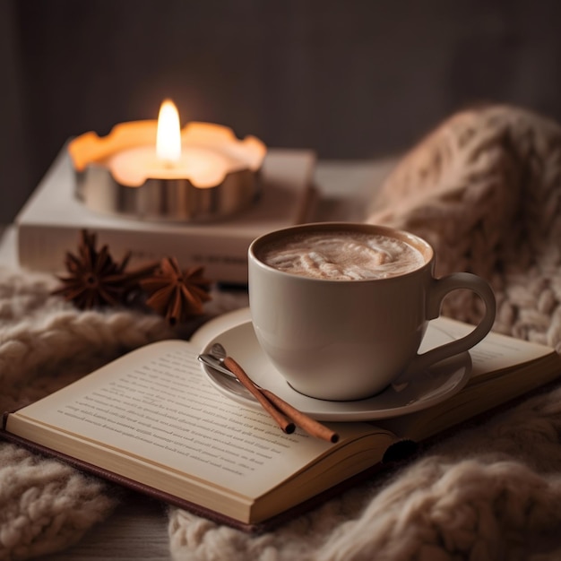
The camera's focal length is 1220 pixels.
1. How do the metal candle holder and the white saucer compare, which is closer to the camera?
The white saucer.
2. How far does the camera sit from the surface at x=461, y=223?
28.5in.
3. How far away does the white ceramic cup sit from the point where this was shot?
20.4in.
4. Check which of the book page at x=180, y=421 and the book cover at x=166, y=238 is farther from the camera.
The book cover.
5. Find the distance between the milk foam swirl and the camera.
21.9in.
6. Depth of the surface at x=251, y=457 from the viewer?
20.2in.
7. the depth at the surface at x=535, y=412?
22.1in.
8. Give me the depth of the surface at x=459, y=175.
30.1in.
